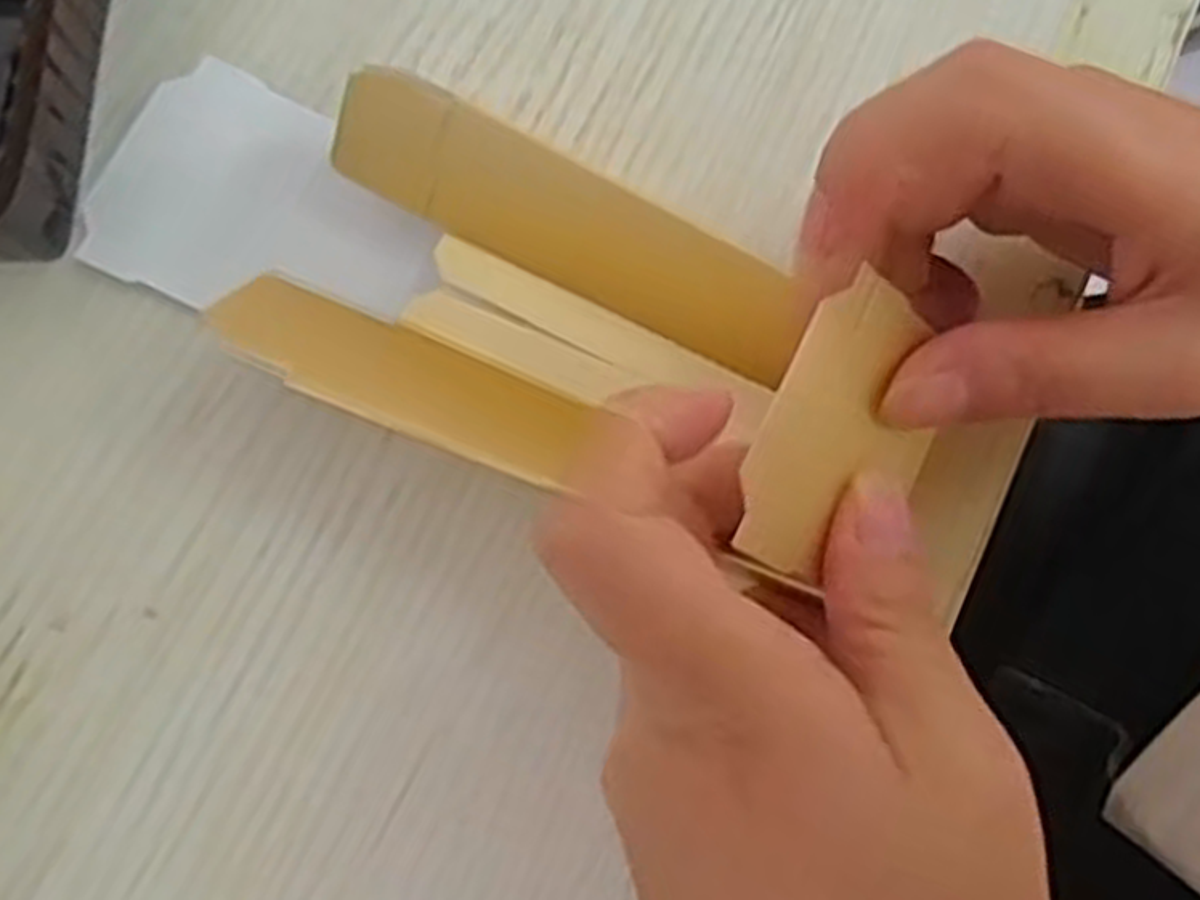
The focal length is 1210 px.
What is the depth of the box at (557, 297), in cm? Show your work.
Endpoints: (124, 135), (920, 481)
Physical span ~ 17.4 cm
Span in the image = sqrt((920 - 124)**2 + (481 - 135)**2) = 868 px
Depth = focal length * physical span / span in the image = 1210 * 17.4 / 868 = 24.3 cm
